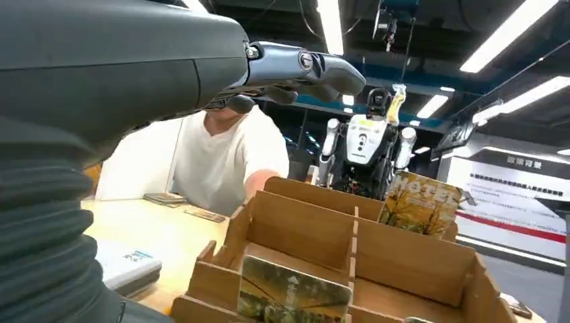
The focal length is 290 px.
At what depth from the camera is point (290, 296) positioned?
5.64 inches

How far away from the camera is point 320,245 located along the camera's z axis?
27.1cm

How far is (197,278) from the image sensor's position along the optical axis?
0.180 metres

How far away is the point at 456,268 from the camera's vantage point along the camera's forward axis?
9.51 inches

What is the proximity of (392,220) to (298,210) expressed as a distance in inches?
3.31

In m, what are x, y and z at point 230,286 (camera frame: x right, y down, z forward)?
(-0.032, 0.075, 0.177)

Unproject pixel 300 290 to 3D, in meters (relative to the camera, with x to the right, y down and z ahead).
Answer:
(0.008, 0.062, 0.141)

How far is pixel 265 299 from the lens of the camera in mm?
147

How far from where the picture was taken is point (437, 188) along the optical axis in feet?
0.768

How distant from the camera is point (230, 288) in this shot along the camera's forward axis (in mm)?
177

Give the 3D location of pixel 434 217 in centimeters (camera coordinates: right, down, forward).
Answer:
(12.6, 4.5, 24.2)

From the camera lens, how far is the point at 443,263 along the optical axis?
0.800ft

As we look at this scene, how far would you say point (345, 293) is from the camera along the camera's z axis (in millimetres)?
137
